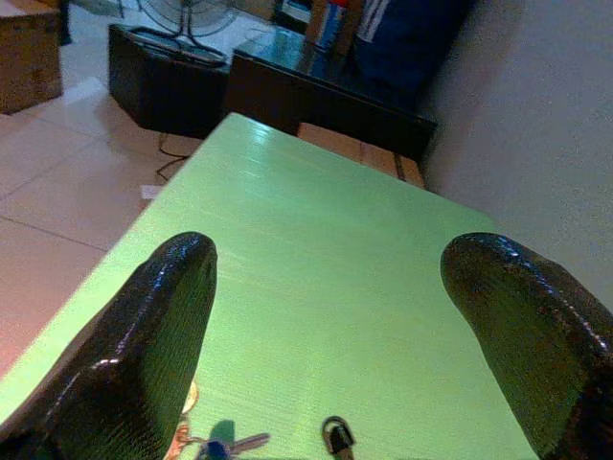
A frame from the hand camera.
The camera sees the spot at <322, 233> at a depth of 18 in.
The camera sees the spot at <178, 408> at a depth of 3 in.
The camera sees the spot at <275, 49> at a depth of 39 in.
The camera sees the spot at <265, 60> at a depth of 35 in.
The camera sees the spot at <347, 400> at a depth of 12 in.
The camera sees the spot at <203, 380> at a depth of 11 in.
